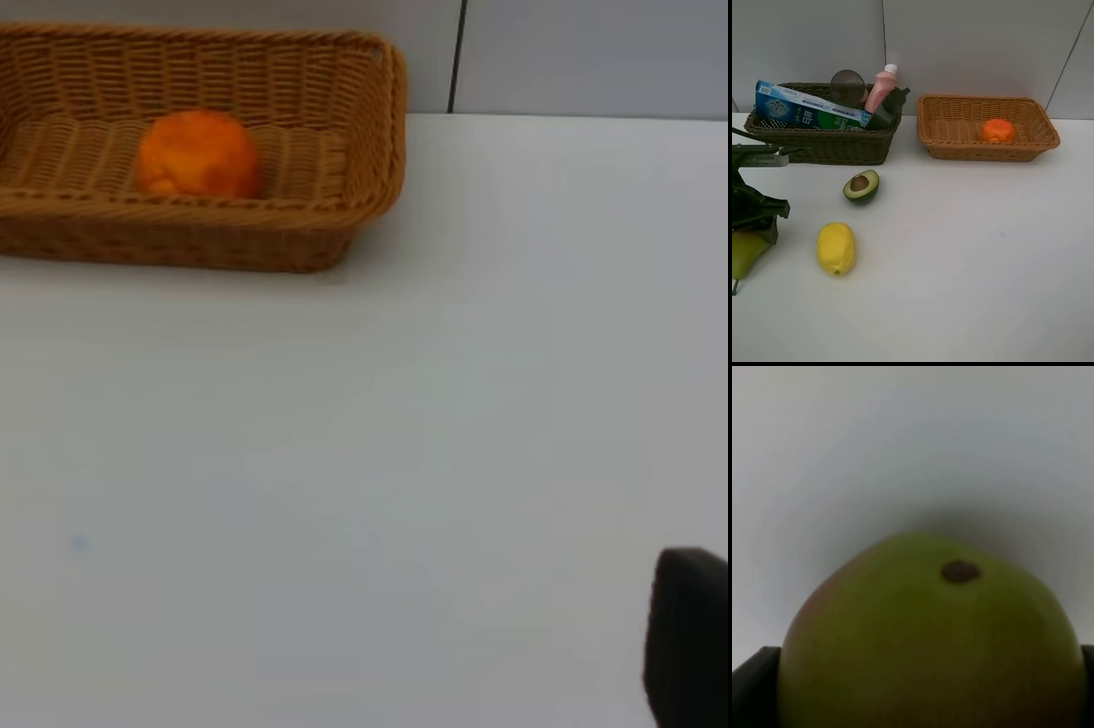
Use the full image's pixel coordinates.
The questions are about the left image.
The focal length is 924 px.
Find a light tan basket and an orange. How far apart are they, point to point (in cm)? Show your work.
Light tan basket: pixel (134, 236), depth: about 53.6 cm
Orange: pixel (200, 154), depth: about 53.2 cm
Gap in the image plane: about 6.0 cm
Depth gap = 53.6 - 53.2 = 0.4 cm
Straight-line distance = sqrt(gap in the image plane^2 + depth gap^2) = sqrt(6.0^2 + 0.4^2) = 6.0 cm
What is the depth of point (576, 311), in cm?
53.5
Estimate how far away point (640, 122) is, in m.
0.67
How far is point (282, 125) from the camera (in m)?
0.65
